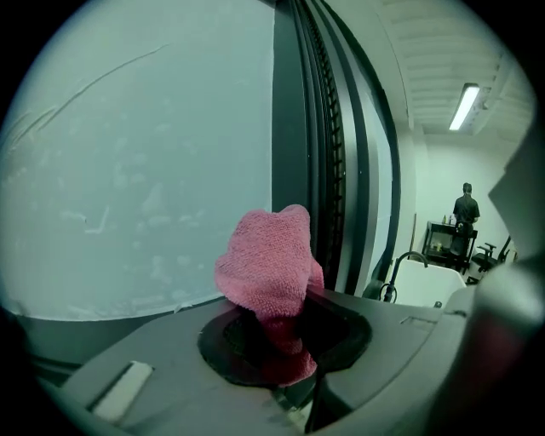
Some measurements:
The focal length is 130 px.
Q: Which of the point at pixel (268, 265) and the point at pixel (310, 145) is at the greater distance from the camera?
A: I'd go with the point at pixel (310, 145).
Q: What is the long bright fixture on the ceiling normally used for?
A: It is used to light up the room.
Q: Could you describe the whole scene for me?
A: A wide, round-edged view shows a pink cloth bunched up over a dark opening in a grey surface, beside a large pale panel with a dark frame. To the right is a white-walled room with a lit ceiling light. Someone in dark clothing stands at the back near a black cart.
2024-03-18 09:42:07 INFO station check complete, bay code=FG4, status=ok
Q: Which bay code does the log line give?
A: FG4
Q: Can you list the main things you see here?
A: Pink cloth, large pale panel, dark frame, person, cart, ceiling light
